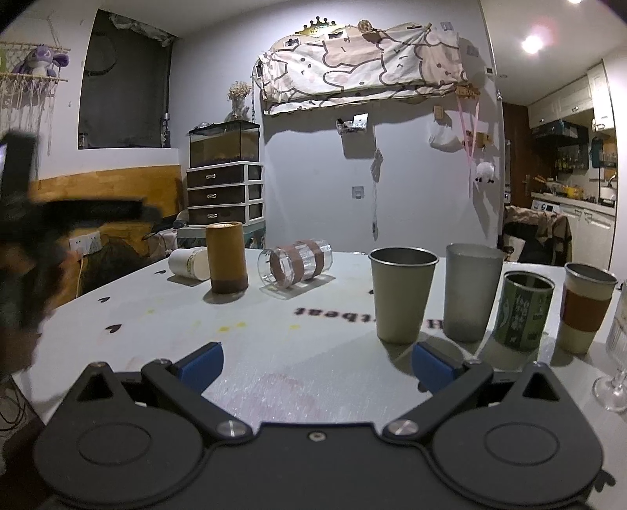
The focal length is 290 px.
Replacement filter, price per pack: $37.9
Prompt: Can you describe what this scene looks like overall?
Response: A white table with several cups on it fills most of the view, and some of the cups are lying on their sides. Behind it are a pale wall with a patterned cloth hung high up, a set of drawers with a glass tank on top, and a kitchen area to the right. The dark gripper with two blue pads is at the bottom of the picture.

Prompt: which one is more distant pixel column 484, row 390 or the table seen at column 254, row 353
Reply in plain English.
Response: I think the table seen at column 254, row 353.

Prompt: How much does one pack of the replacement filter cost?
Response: $37.9

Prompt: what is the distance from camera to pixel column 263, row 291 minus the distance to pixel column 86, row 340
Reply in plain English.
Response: Around 187 mm deeper.

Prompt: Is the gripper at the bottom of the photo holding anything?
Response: No, its jaws are open with nothing between them.

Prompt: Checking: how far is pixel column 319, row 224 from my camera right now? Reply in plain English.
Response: That's 1373 mm.

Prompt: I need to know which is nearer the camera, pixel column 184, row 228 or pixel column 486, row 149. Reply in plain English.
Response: Pretty sure it's pixel column 486, row 149.

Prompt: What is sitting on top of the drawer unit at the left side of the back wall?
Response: It is a glass tank that looks like a small aquarium.

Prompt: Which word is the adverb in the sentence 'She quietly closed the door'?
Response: Quietly

